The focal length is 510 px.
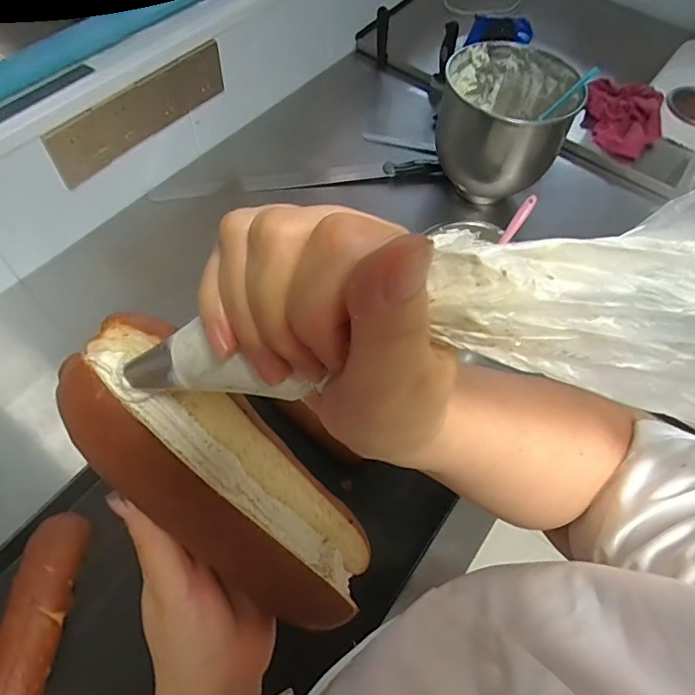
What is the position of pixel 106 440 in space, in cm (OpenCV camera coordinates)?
(-9.7, 3.8, 20.6)

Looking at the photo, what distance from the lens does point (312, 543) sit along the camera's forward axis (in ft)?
0.959

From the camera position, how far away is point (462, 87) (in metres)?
0.912

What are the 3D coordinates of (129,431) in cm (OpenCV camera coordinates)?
(-8.8, 3.4, 20.6)

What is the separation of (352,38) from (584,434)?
1220 mm

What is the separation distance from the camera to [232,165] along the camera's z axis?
1.077m

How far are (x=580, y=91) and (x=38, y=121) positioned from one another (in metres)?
0.825

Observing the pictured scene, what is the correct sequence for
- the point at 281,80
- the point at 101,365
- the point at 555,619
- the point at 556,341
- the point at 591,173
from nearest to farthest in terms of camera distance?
the point at 556,341 → the point at 101,365 → the point at 555,619 → the point at 281,80 → the point at 591,173

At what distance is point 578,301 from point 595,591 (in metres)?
0.180

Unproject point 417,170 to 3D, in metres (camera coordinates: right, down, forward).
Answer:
(0.136, -0.345, 0.990)

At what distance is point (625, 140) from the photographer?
1070 millimetres

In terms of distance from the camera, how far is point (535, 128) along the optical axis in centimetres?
82.1

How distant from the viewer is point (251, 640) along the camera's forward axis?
28.0 centimetres

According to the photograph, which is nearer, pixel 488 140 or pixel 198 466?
pixel 198 466

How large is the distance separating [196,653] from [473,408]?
180 millimetres

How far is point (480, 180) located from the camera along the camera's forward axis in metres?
0.900

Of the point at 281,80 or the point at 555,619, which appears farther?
the point at 281,80

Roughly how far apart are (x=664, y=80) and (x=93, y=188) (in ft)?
4.528

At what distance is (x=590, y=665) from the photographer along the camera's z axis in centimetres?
21.2

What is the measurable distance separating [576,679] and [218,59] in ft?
3.227

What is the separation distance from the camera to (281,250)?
0.144 m

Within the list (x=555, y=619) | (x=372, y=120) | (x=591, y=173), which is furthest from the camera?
(x=372, y=120)

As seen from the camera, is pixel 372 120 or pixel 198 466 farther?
pixel 372 120
